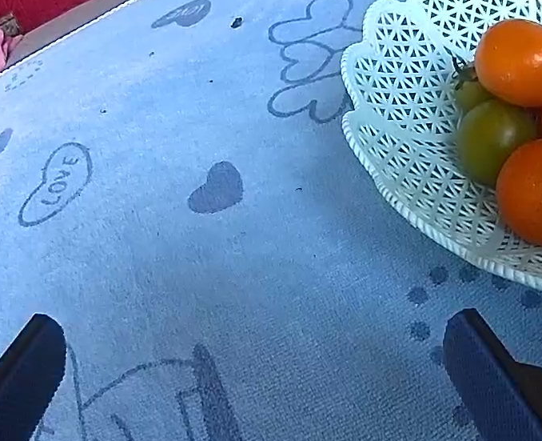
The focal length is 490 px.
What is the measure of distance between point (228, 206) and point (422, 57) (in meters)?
0.121

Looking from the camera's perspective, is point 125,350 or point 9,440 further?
point 125,350

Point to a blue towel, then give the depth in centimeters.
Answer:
[140, 227], 25.2 centimeters

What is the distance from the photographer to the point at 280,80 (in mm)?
306

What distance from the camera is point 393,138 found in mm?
193

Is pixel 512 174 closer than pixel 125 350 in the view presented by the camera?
Yes

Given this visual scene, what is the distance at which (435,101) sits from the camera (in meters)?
0.218

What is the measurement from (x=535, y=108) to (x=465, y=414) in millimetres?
119

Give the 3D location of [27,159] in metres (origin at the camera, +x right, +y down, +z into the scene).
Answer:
(-0.187, -0.044, 0.344)

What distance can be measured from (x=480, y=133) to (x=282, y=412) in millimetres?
128

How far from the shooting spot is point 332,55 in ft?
1.003

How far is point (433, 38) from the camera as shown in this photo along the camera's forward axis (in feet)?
0.739

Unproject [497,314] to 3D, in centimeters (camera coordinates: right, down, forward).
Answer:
(8.0, 3.5, 16.0)

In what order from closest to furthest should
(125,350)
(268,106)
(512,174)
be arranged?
1. (512,174)
2. (125,350)
3. (268,106)

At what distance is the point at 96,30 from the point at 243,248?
424mm

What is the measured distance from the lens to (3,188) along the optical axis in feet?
1.068

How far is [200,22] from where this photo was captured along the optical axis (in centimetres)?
41.5

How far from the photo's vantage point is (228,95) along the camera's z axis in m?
0.313
